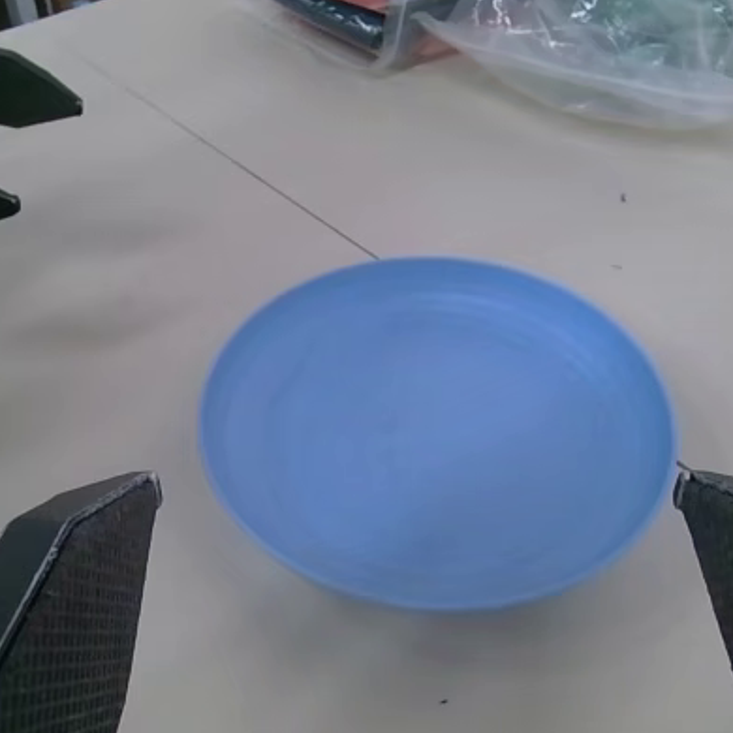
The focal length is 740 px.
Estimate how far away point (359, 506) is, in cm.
30.0
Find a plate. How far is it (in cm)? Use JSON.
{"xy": [431, 431], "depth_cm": 32.9}
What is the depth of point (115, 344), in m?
0.379
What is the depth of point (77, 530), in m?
0.076
